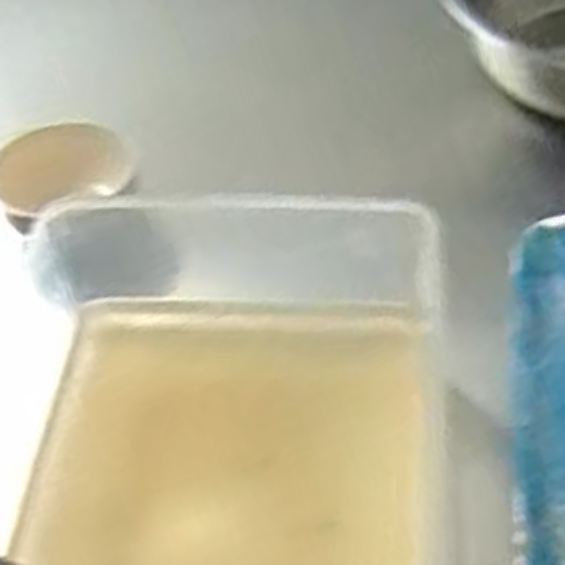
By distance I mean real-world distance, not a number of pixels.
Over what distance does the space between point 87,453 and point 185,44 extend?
452 millimetres

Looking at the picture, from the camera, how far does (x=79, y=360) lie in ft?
2.322

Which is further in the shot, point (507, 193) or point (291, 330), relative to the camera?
point (507, 193)

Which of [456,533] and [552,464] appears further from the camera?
[456,533]

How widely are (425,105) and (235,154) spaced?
18.9 centimetres

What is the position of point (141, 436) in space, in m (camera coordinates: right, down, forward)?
(-0.088, 0.096, 0.676)

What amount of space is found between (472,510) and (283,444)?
0.411ft

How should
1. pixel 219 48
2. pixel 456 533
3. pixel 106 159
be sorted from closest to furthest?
pixel 456 533
pixel 106 159
pixel 219 48

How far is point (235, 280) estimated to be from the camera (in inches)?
27.82

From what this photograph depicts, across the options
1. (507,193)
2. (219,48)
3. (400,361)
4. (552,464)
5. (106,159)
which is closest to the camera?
(552,464)

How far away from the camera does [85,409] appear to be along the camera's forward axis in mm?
684

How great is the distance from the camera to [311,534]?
23.61 inches

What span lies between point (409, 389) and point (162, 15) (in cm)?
50.1

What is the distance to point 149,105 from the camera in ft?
3.381

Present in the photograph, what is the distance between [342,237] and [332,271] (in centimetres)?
2.9

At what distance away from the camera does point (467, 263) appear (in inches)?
36.38

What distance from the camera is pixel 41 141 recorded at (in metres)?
0.795

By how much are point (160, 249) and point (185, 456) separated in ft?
0.438

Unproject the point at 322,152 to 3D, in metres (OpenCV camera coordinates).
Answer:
(0.040, -0.126, 1.064)

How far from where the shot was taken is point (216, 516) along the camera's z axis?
0.629m

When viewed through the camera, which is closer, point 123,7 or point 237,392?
point 237,392

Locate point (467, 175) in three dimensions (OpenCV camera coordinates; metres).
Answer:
(0.157, -0.091, 0.916)

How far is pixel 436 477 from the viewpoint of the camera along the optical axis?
1.942 ft
